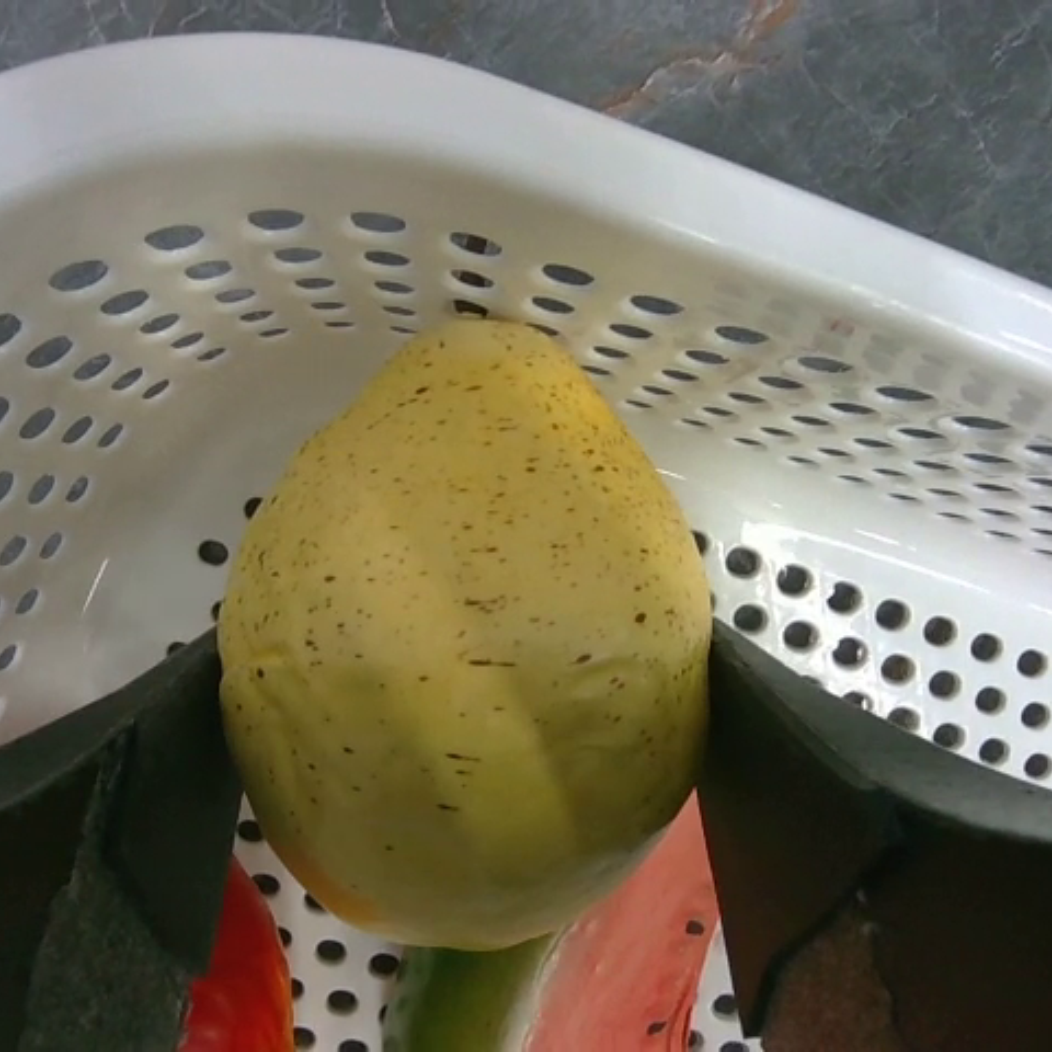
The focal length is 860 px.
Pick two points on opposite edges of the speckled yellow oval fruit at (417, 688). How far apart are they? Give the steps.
Real size ~ 7.1 cm
Opposite edges: (257, 817), (670, 487)
Apparent size = sqrt((670 - 257)**2 + (817 - 487)**2) = 529 px
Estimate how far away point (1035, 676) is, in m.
0.186
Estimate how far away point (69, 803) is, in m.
0.079
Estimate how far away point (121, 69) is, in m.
0.082
